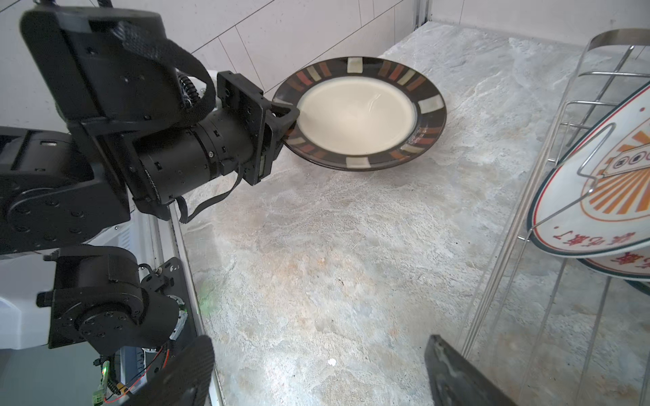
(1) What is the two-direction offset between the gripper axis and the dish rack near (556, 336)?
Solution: Move the gripper 22.7 centimeters right and 9.6 centimeters down.
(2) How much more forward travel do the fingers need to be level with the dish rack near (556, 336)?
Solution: I'd say 7.8 centimeters.
